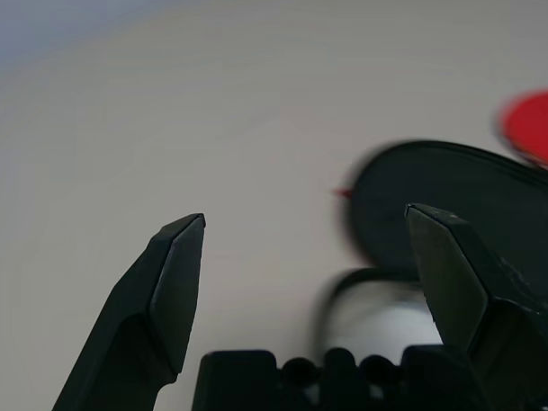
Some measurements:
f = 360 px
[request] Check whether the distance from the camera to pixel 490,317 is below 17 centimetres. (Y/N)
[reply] Y
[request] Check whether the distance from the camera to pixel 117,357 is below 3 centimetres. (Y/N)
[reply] N
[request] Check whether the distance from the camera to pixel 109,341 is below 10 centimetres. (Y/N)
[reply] Y
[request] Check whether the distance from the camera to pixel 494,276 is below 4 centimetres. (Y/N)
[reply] N
